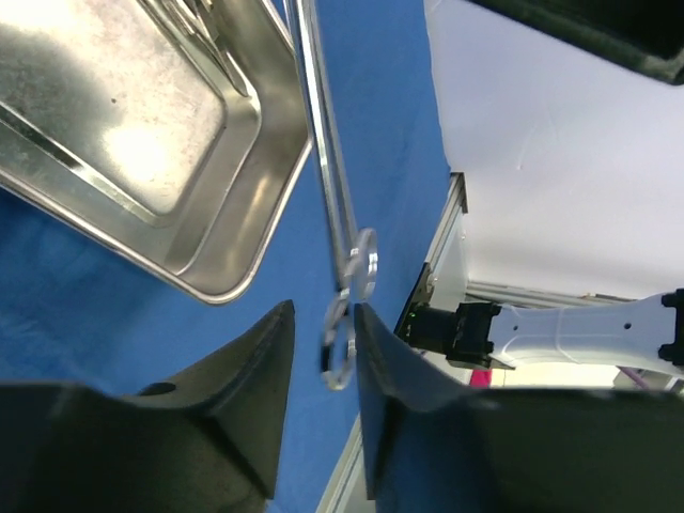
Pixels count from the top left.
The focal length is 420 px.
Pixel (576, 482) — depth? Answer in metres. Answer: 0.029 m
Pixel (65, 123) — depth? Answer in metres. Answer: 0.185 m
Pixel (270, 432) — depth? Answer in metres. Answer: 0.085 m
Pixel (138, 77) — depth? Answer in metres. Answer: 0.212 m
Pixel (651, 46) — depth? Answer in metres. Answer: 0.075 m
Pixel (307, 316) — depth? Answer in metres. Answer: 0.373 m
